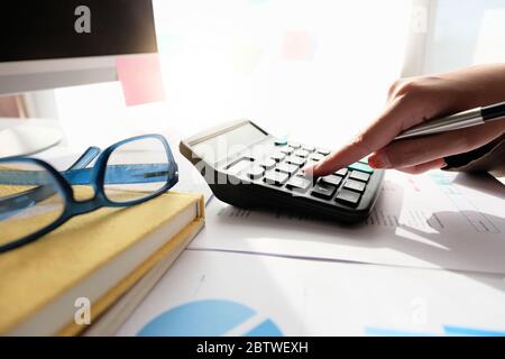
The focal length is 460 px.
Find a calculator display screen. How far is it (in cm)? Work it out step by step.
Position in the image: (229, 141)
Edges: (195, 153), (264, 132)
Apparent span = sqrt((264 - 195)^2 + (153 - 132)^2) = 72 px
Actual span ≈ 7.1 cm
Distance from the camera = focal length * actual span / apparent span = 460 * 7.1 / 72 = 45.4 cm
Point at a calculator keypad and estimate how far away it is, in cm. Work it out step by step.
Position in the image: (301, 184)
Edges: (250, 162), (366, 186)
Apparent span = sqrt((366 - 250)^2 + (186 - 162)^2) = 118 px
Actual span ≈ 10.6 cm
Distance from the camera = focal length * actual span / apparent span = 460 * 10.6 / 118 = 41.3 cm
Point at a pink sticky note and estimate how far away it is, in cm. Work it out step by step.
Position in the image: (140, 79)
Edges: (129, 55), (150, 101)
Apparent span = sqrt((150 - 129)^2 + (101 - 55)^2) = 51 px
Actual span ≈ 7.0 cm
Distance from the camera = focal length * actual span / apparent span = 460 * 7.0 / 51 = 63.1 cm
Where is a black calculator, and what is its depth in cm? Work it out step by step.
Position in the image: (278, 174)
Edges: (180, 145), (375, 201)
Apparent span = sqrt((375 - 180)^2 + (201 - 145)^2) = 203 px
Actual span ≈ 17.9 cm
Distance from the camera = focal length * actual span / apparent span = 460 * 17.9 / 203 = 40.6 cm
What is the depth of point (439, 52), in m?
0.810
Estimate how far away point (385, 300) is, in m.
0.295
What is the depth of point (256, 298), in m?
0.294
